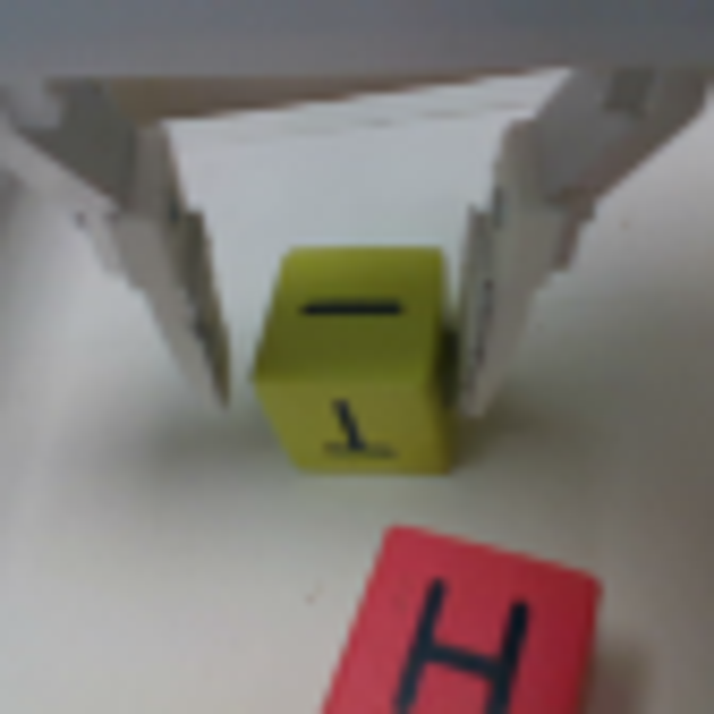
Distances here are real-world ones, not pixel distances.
### dist the point at column 582, row 684 to the point at column 63, row 454? Reply in plain English.
Roughly 13.6 cm in a straight line.

### Check which of the point at column 369, row 692 and the yellow block near column 361, row 361 is farther from the camera. Reply in plain English.
Farther: the yellow block near column 361, row 361

### Estimate the distance from the camera to the point at column 63, row 454. Reply in plain English.
Depth: 21.8 cm.

### Give me the depth of the point at column 29, row 420. Reply in plain English.
Depth: 22.7 cm.

### Between the point at column 454, row 174 and the point at column 582, row 684, which is further from where the shot was taken? Reply in plain English.
The point at column 454, row 174 is further.

### Given the point at column 191, row 684 and the point at column 395, row 242, return the one farther from the camera. Reply in plain English.
The point at column 395, row 242 is farther.

